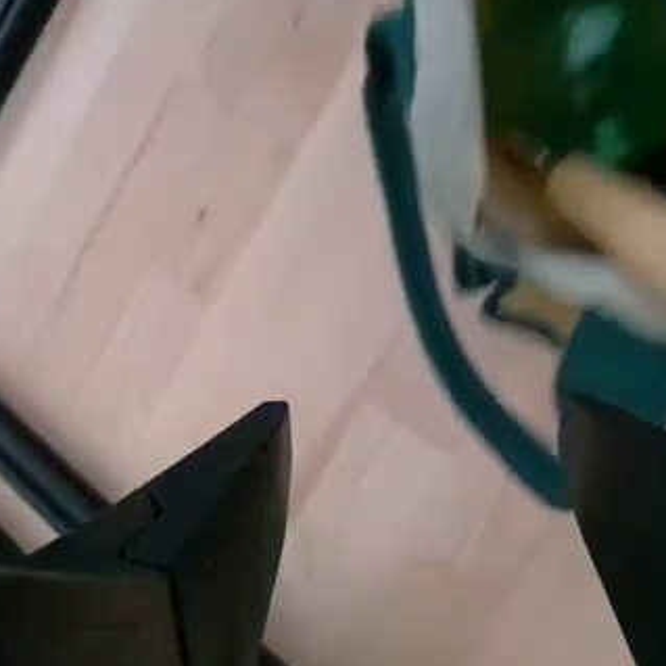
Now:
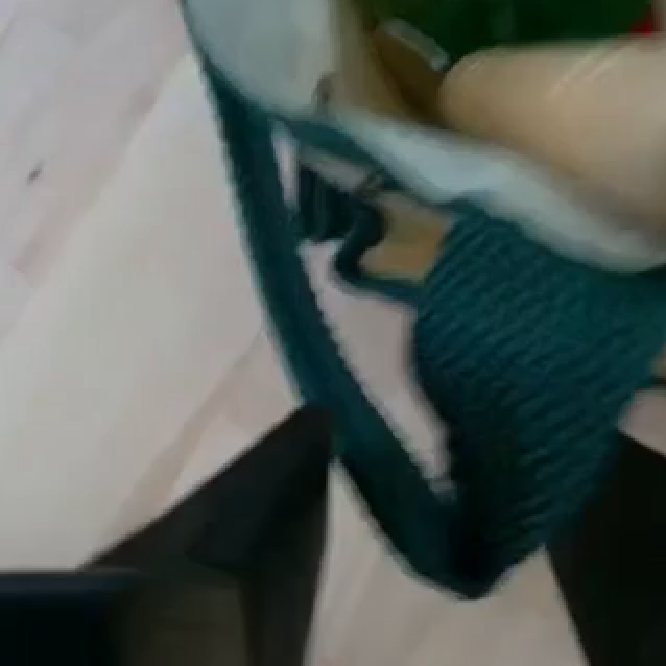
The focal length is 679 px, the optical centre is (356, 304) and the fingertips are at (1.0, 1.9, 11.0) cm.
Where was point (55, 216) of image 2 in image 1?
[222, 246]
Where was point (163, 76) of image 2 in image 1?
[304, 131]
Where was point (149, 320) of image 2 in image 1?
[306, 328]
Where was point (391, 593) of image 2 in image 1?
[510, 527]
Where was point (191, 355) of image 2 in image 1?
[342, 356]
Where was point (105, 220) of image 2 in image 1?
[264, 249]
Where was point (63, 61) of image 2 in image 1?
[217, 121]
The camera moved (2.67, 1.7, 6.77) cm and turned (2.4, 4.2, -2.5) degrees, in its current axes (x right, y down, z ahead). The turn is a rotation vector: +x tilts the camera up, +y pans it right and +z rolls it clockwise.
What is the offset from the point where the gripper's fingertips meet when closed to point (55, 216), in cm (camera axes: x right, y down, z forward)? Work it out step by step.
Same point in image 1: (222, 246)
Lens distortion: small
Corrected for the turn = (222, 246) rotated by (-2.4, -4.2, 2.5) degrees = (172, 267)
Parallax in x = 172 − 55 = 117 px
Pixels from centre = 172 − 356 = -184 px
Depth = (focal length × move right − pixels from centre × move ahead) / parallax = (679 × 2.67 − (-184) × 6.77) / 117 = (1812.93 − (-1245.68)) / 117 = 3058.61 / 117 = 26.1 cm
Right of the camera = (x − centre x) × depth / focal length = (55 − 356) × 26.1 / 679 = -11.6 cm
Down from the camera = (y − centre y) × depth / focal length = (216 − 304) × 26.1 / 679 = -3.4 cm
From the fingertips = (right, down, depth) − fingertips = (-11.6, -3.4, 26.1) − (1.0, 1.9, 11.0) = (-12.6, -5.3, 15.1) cm
Between the fingers? no
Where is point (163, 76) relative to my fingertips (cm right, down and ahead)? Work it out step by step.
Same point in image 1: (304, 131)
Lens distortion: small
Corrected for the turn = (304, 131) rotated by (-2.4, -4.2, 2.5) degrees = (261, 157)
Parallax in x = 261 − 163 = 98 px
Pixels from centre = 261 − 356 = -95 px
Depth = (focal length × move right − pixels from centre × move ahead) / parallax = (679 × 2.67 − (-95) × 6.77) / 98 = (1812.93 − (-643.15)) / 98 = 2456.08 / 98 = 25.1 cm
Right of the camera = (x − centre x) × depth / focal length = (163 − 356) × 25.1 / 679 = -7.1 cm
Down from the camera = (y − centre y) × depth / focal length = (76 − 304) × 25.1 / 679 = -8.4 cm
From the fingertips = (right, down, depth) − fingertips = (-7.1, -8.4, 25.1) − (1.0, 1.9, 11.0) = (-8.1, -10.3, 14.1) cm
Between the fingers? no
